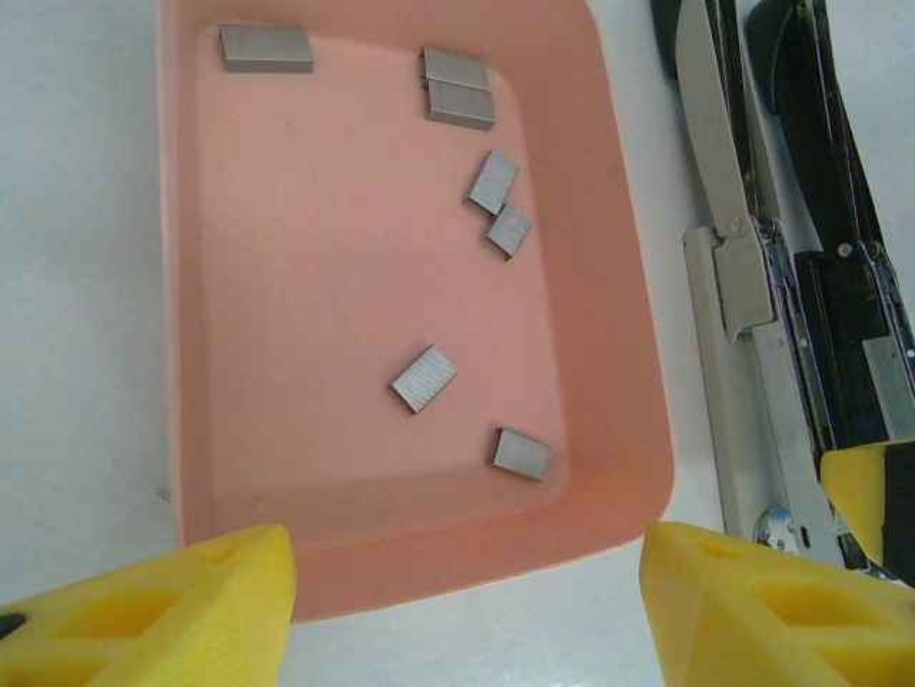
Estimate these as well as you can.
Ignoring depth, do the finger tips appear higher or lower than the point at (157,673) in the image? higher
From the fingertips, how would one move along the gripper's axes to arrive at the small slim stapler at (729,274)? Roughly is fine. 11 cm right, 0 cm up and 14 cm forward
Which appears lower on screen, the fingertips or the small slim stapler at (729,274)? the fingertips
